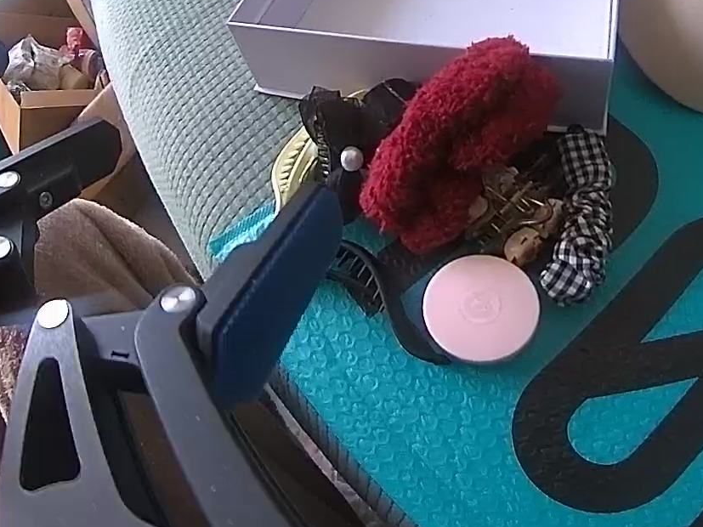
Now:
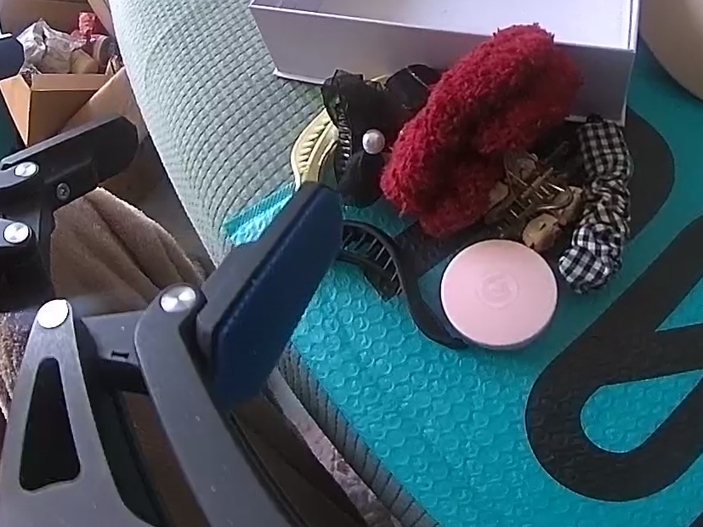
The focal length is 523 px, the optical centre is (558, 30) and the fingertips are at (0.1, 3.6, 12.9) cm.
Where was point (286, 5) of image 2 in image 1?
[264, 21]
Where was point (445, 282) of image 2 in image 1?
[428, 299]
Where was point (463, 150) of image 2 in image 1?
[440, 168]
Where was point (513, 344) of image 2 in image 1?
[497, 359]
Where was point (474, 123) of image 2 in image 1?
[450, 140]
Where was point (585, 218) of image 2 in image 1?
[566, 231]
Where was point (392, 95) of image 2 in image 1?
[370, 111]
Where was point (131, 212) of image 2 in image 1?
[124, 223]
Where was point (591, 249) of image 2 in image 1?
[572, 263]
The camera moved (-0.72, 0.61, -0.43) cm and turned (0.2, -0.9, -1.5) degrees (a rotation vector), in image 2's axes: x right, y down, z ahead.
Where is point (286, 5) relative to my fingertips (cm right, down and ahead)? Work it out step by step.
Same point in image 1: (264, 21)
Lens distortion: too large to triangulate
Estimated depth: about 30.8 cm
Right of the camera: about -17.7 cm
Down from the camera: about -1.7 cm
Offset = (right, down, depth) - fingertips = (-17.7, -1.7, 30.8) - (0.1, 3.6, 12.9) = (-17.8, -5.3, 17.9) cm
Is that point where the fingertips would close? no
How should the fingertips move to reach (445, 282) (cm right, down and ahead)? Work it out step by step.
Same point in image 1: (428, 299)
Lens distortion: too large to triangulate
Estimated depth: about 20.8 cm
Right of the camera: about -5.0 cm
Down from the camera: about 11.1 cm
Offset = (right, down, depth) - fingertips = (-5.0, 11.1, 20.8) - (0.1, 3.6, 12.9) = (-5.1, 7.5, 7.9) cm
Is that point where the fingertips would close? no
